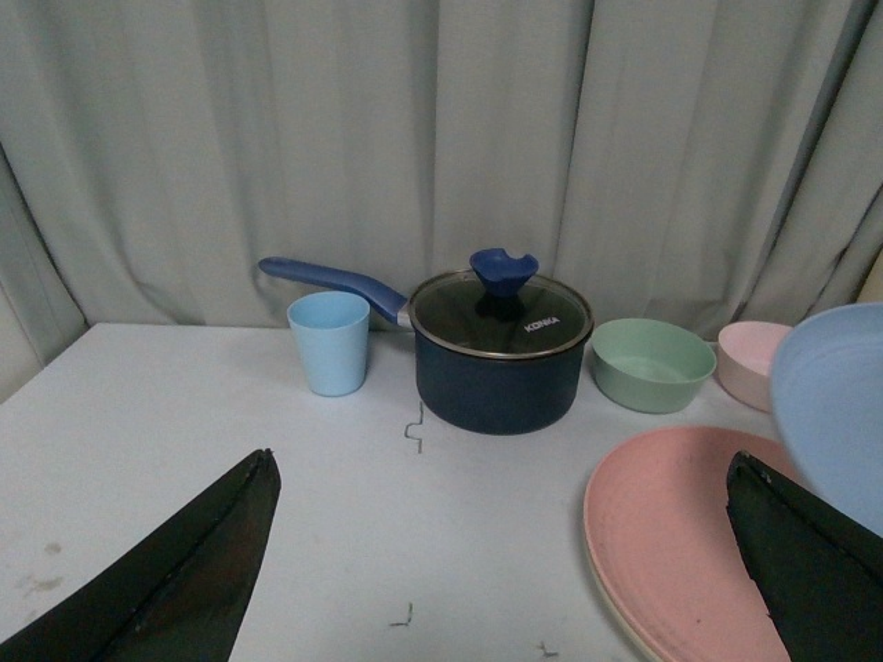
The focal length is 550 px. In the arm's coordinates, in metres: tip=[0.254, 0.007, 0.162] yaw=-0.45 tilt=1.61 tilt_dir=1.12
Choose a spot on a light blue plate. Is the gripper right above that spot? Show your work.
Light blue plate: pixel (840, 399)
Going straight down, the gripper lands: below the picture
Error right in the picture ≈ 0.243 m
Error up in the picture ≈ 0.202 m
Picture right, in the arm's axes = (cos(yaw), sin(yaw)) = (cos(-0.45), sin(-0.45)) = (0.900, -0.435)
Picture up, in the arm's axes = (-sin(yaw), cos(yaw)) = (0.435, 0.900)
Move = error right × picture right + error up × picture up = 0.243 × (0.900, -0.435) + 0.202 × (0.435, 0.900) = (0.307, 0.076) m
New position = tip + move = (0.254, 0.007) + (0.307, 0.076) = (0.561, 0.083) m
Distance to move = √(0.307² + 0.076²) = 0.316 m
Lined up (within 0.02 m)? 0.316 ≥ 0.02, so no
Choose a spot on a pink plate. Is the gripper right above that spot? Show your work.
Pink plate: pixel (678, 537)
Going straight down, the gripper lands: below the picture
Error right in the picture ≈ 0.171 m
Error up in the picture ≈ 0.204 m
Picture right, in the arm's axes = (cos(yaw), sin(yaw)) = (cos(-0.45), sin(-0.45)) = (0.900, -0.435)
Picture up, in the arm's axes = (-sin(yaw), cos(yaw)) = (0.435, 0.900)
Move = error right × picture right + error up × picture up = 0.171 × (0.900, -0.435) + 0.204 × (0.435, 0.900) = (0.243, 0.109) m
New position = tip + move = (0.254, 0.007) + (0.243, 0.109) = (0.497, 0.116) m
Distance to move = √(0.243² + 0.109²) = 0.266 m
Lined up (within 0.02 m)? 0.266 ≥ 0.02, so no
